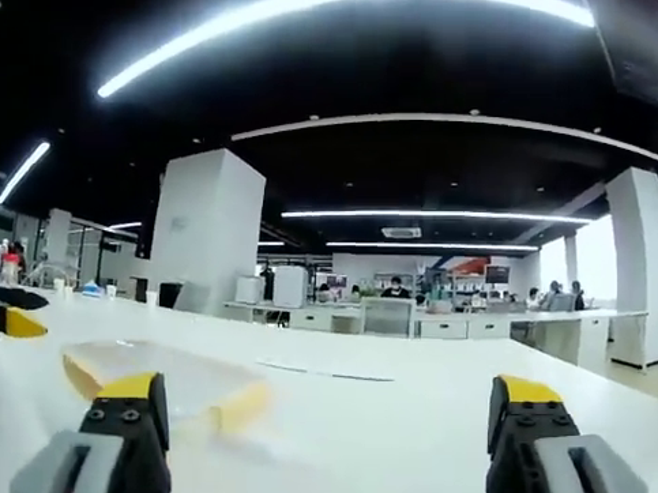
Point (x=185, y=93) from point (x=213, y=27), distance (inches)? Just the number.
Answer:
43.1
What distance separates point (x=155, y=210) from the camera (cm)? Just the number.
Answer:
355.1
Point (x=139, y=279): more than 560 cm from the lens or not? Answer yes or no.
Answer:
no
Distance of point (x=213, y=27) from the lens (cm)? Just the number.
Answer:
146.0
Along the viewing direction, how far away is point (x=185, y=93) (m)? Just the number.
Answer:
2.352
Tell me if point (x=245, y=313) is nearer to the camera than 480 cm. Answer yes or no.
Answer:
yes
